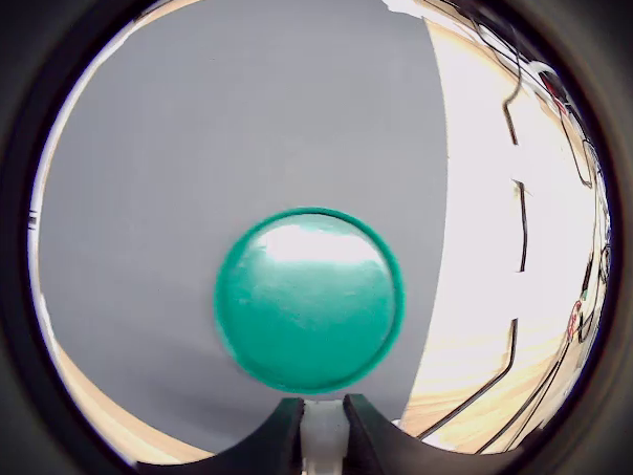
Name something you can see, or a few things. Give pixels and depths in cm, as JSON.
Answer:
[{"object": "green lid", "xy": [308, 299], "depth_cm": 12.8}]

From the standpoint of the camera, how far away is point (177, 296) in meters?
0.128

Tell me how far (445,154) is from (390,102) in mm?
41

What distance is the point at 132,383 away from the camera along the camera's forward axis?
0.399 feet

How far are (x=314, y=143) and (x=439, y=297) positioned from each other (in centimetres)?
9.8

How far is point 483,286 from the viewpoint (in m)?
0.137

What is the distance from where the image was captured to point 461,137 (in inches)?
5.58

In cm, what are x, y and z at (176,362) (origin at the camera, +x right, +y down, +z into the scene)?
(-7.5, 6.6, 12.6)

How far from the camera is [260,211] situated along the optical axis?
13.3 centimetres

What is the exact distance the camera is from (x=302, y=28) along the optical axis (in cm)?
14.1

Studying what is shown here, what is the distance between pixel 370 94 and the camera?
0.458 feet

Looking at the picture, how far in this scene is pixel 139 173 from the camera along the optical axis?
13.1 centimetres

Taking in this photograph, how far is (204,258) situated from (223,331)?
0.035m

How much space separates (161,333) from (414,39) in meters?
0.249

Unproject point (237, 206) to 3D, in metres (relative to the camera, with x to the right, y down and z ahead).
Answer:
(-0.036, -0.014, 0.132)
